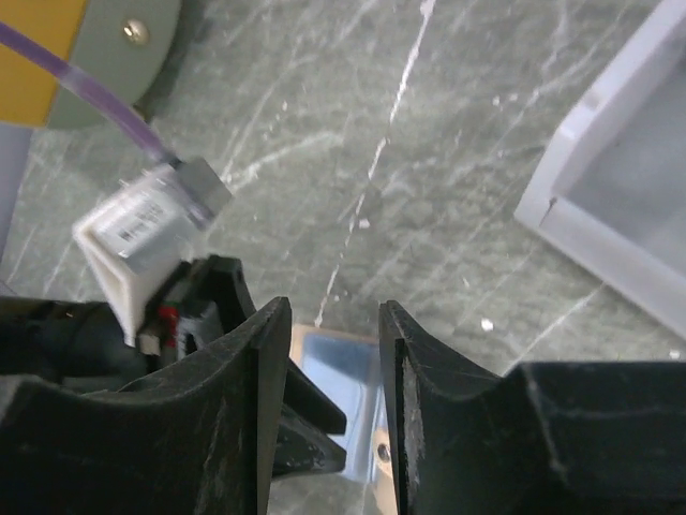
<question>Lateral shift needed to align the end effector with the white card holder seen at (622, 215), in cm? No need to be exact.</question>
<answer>Right 16 centimeters.</answer>
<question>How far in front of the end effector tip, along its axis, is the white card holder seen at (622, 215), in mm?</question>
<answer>86 millimeters.</answer>
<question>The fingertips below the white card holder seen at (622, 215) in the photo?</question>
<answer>Yes.</answer>
